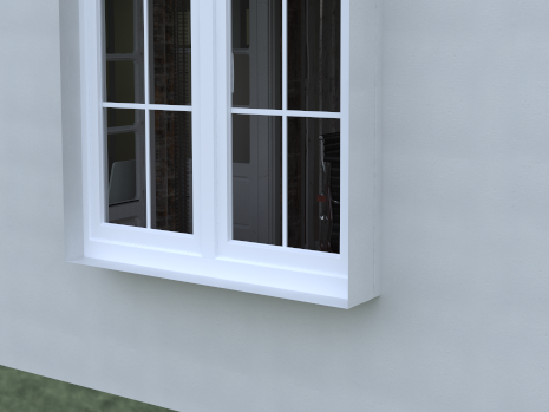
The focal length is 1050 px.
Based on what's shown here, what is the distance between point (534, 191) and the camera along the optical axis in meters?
3.81

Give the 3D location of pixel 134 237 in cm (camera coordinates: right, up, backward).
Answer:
(-64, -14, -476)

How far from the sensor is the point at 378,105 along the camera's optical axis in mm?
4070

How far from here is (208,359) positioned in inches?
188

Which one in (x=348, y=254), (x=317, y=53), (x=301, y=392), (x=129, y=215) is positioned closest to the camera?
(x=348, y=254)

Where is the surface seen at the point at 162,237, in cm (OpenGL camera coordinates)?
(-50, -14, -466)

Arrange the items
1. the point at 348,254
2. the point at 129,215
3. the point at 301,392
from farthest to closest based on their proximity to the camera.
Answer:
the point at 129,215 > the point at 301,392 > the point at 348,254

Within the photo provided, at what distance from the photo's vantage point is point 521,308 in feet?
12.8

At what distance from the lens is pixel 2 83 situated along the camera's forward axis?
5.28m

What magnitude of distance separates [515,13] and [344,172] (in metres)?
0.89

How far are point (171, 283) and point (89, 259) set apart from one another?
410 millimetres

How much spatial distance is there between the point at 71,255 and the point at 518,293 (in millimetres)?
2079

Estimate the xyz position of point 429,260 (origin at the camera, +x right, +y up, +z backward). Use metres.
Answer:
(0.60, -0.21, -4.08)

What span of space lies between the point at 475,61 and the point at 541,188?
0.52 m

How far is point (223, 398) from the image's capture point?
15.6 feet

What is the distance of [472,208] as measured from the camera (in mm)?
3947

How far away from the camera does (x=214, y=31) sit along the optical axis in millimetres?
4342

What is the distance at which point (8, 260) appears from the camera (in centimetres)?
543

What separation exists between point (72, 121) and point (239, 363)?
4.38 feet

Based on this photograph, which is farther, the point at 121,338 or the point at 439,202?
the point at 121,338

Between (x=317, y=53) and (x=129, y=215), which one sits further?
(x=317, y=53)

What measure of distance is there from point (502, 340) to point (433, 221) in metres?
0.51

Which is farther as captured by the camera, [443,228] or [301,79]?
[301,79]
